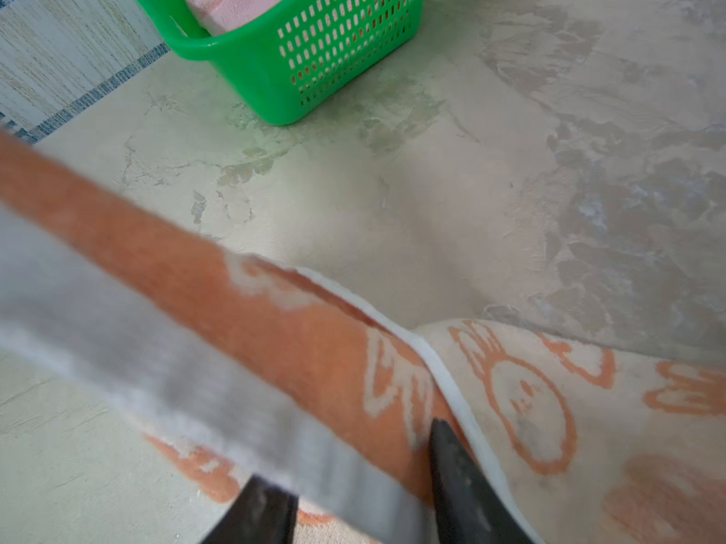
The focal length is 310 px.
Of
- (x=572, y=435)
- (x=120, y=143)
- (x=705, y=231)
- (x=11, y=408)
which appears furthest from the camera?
(x=120, y=143)

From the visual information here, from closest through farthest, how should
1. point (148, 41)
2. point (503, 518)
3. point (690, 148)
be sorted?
point (503, 518), point (690, 148), point (148, 41)

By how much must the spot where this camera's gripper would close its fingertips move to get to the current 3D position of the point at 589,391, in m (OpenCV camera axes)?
(0.111, 0.006, 0.054)

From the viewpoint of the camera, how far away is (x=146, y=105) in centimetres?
40.0

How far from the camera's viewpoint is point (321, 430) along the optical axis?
67 mm

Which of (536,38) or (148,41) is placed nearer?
(536,38)

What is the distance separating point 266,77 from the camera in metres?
0.248

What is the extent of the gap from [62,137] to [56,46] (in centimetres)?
13.7

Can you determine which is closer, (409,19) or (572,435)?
(572,435)

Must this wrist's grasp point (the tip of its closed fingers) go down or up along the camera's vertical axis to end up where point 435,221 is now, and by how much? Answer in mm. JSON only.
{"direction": "up", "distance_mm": 84}

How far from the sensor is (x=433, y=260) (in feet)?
0.682

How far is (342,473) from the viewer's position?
0.222ft

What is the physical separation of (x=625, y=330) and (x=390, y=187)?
17.1cm

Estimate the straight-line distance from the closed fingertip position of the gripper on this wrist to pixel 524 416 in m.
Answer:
0.094

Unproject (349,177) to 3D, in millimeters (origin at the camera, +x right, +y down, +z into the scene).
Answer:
(-11, -75, 259)

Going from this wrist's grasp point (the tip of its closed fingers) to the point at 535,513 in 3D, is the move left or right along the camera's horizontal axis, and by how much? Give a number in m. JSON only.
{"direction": "right", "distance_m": 0.074}

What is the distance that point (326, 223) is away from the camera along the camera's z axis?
9.62 inches

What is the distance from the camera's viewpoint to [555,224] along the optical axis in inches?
7.78

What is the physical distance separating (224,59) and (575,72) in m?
0.277

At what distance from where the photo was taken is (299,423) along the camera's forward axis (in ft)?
0.212

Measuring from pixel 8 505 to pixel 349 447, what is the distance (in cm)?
29.2

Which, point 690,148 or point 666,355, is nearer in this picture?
point 666,355

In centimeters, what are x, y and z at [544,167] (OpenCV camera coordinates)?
(13.0, -7.0, 21.8)

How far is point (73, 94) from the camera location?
0.482 m

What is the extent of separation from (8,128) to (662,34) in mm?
804

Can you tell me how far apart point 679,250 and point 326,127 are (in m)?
0.275

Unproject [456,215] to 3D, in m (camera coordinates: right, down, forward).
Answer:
(0.067, -0.038, 0.219)
